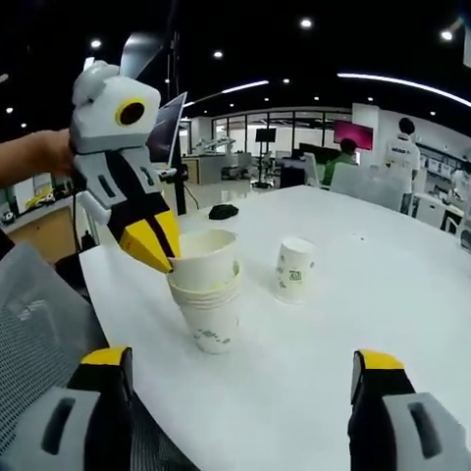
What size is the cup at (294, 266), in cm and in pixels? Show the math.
Physical size ≈ 9.7 cm
Edges: (289, 301), (299, 238)
Apparent size = √((299 − 289)² + (301 − 238)²) = 64 px
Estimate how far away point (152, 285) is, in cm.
34.0
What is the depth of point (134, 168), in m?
0.168
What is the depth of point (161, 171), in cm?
53.5
